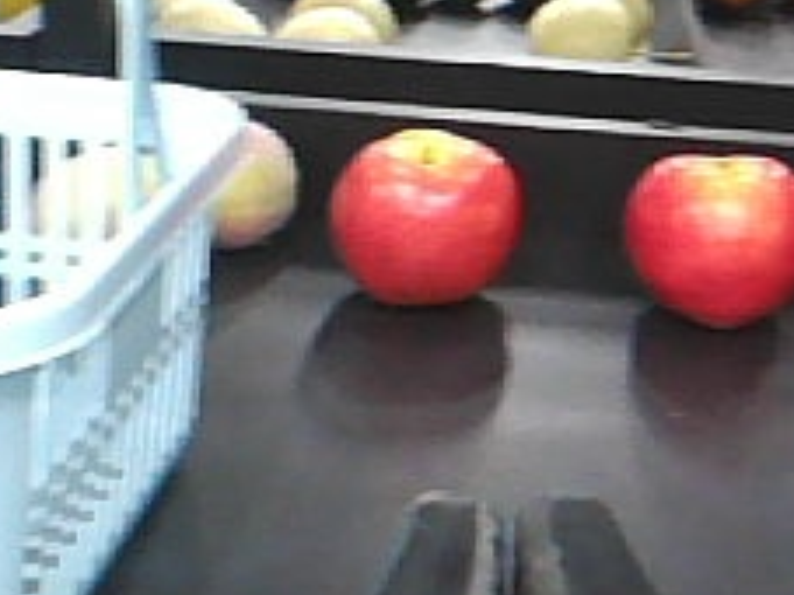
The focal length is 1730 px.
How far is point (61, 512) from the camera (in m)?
0.576
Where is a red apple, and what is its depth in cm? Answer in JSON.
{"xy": [718, 229], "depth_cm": 87.2}
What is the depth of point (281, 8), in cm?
149.2
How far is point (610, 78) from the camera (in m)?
1.102
